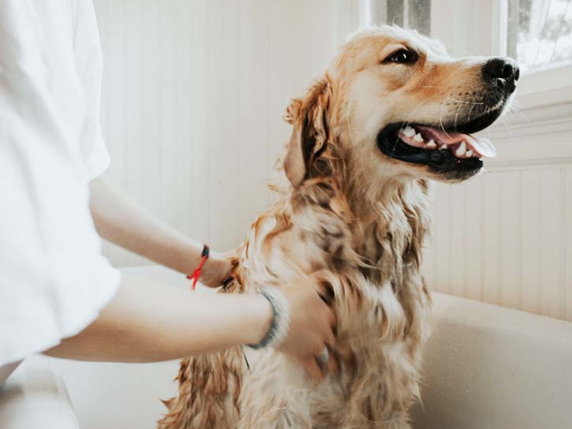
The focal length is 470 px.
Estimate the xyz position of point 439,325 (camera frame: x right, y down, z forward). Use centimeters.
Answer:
(33, 24, 100)

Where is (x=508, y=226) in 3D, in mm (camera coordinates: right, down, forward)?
(536, 30, 1109)

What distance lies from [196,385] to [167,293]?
1.21 ft

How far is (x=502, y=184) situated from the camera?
1117 mm

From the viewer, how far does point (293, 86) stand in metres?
1.73

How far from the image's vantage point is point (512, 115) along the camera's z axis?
41.9 inches

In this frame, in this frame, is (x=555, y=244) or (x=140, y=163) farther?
(x=140, y=163)

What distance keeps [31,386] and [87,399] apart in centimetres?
64

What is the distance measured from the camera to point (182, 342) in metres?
0.50

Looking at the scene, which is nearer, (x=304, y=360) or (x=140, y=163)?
(x=304, y=360)

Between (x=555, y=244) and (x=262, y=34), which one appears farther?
(x=262, y=34)

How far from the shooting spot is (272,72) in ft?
5.98

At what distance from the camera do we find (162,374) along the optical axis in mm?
1221

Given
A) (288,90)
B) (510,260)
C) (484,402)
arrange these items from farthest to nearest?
(288,90) → (510,260) → (484,402)

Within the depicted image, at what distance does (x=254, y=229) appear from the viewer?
0.78 meters

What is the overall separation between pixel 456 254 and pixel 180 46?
1.30 metres

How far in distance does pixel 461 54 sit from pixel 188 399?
1.02 metres

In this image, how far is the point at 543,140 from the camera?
1.03 m

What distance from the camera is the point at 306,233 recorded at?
2.30 feet

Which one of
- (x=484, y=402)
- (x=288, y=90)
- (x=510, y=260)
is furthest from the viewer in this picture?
(x=288, y=90)

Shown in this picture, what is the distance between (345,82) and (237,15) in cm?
132

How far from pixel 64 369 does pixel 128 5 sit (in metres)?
1.27

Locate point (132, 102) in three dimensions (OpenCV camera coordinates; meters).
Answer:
(-0.58, -0.42, 1.79)
